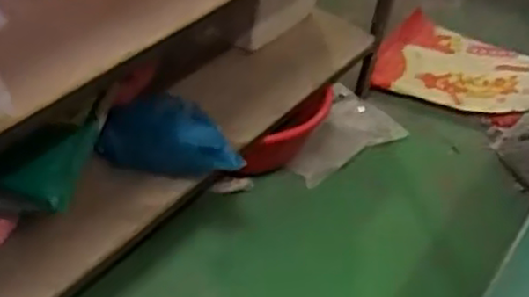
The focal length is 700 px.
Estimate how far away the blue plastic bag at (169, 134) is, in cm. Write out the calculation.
Edges: (99, 135), (244, 165)
Actual size ~ 28.8 cm
Apparent size = sqrt((244 - 99)**2 + (165 - 135)**2) = 148 px
Depth = focal length * actual size / apparent size = 700 * 28.8 / 148 = 136.2 cm
